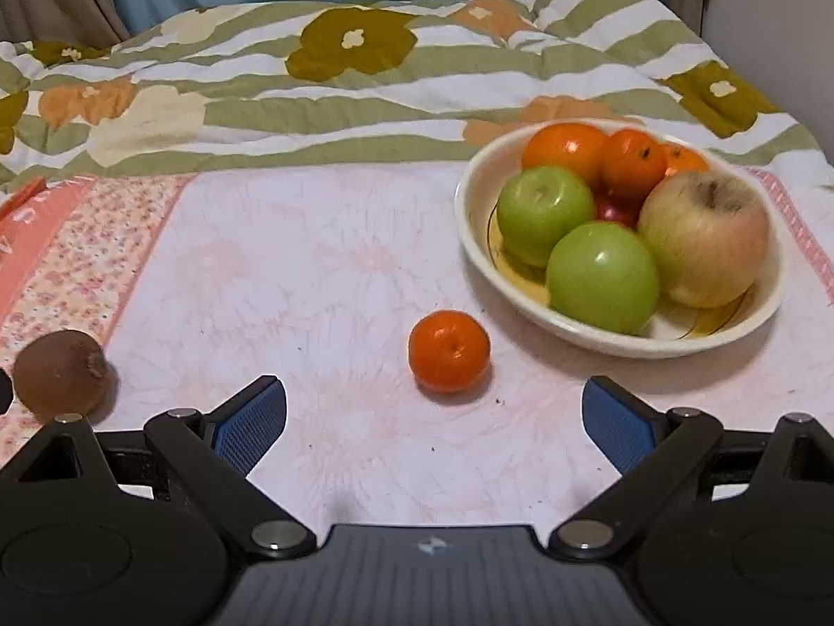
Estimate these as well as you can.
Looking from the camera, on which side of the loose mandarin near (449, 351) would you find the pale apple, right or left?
right

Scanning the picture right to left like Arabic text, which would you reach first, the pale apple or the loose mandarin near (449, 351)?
the pale apple

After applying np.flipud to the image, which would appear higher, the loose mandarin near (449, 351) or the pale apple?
the loose mandarin

